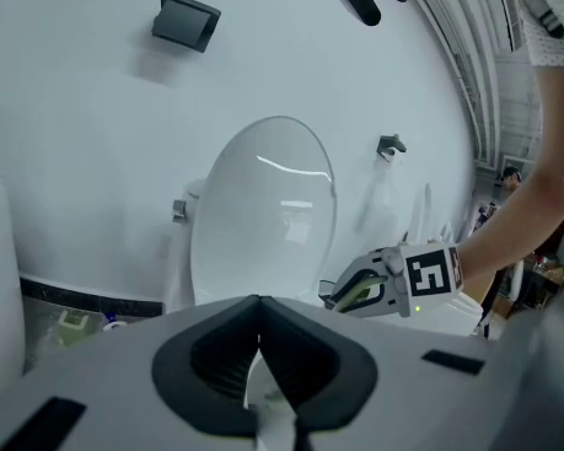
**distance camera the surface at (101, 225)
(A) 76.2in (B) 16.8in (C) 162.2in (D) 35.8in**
B

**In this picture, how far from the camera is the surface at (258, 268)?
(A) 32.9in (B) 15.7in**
B

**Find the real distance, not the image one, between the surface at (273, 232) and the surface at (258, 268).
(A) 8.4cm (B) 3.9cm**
A

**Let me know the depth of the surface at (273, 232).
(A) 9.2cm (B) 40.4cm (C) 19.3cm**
B

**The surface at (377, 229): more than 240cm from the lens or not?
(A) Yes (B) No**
B

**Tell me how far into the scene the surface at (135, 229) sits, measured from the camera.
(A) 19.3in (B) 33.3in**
A

